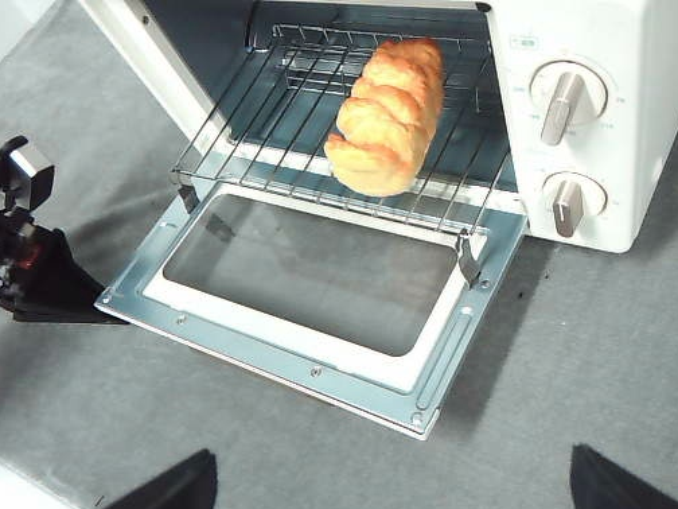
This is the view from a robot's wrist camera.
### Need to align with the bread: what's my horizontal and vertical correction?
[a] left 0.2cm, up 5.4cm [b] left 0.2cm, down 5.4cm
[a] left 0.2cm, up 5.4cm

### Range to the bread?
[a] 71.3cm [b] 18.2cm [c] 36.0cm [d] 9.2cm
[c] 36.0cm

